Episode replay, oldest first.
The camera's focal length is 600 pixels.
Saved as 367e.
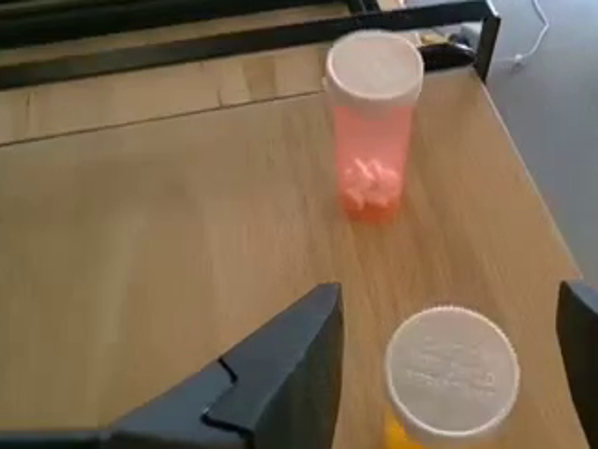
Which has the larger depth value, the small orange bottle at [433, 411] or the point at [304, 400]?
The small orange bottle at [433, 411]
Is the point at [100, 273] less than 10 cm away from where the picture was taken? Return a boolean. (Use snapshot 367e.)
False
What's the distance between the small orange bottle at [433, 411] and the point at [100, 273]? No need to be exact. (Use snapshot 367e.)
13 cm
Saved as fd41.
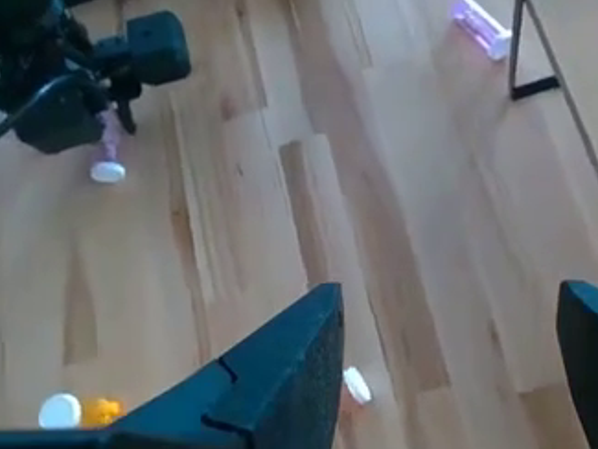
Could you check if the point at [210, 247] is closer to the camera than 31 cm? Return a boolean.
False
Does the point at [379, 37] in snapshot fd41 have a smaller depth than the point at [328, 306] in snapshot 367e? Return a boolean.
False
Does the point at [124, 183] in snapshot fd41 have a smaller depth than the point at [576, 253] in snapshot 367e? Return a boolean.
True
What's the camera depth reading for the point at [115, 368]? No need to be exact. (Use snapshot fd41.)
51 cm
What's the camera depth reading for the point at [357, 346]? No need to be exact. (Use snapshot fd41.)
46 cm
